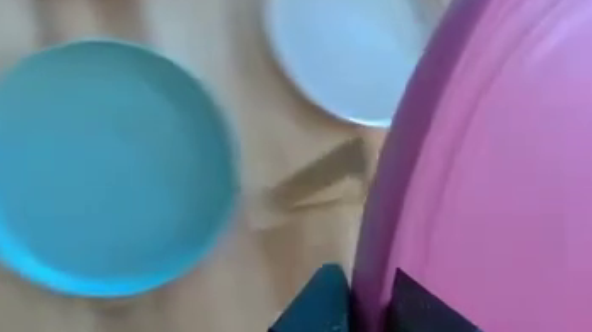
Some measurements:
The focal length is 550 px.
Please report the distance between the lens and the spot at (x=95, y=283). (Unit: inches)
15.0
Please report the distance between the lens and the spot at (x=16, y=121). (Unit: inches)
15.4
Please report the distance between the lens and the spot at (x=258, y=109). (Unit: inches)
18.2
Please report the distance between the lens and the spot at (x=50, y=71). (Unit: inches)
15.7
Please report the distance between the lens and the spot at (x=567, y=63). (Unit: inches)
5.1
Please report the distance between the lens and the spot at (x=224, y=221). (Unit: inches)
16.1
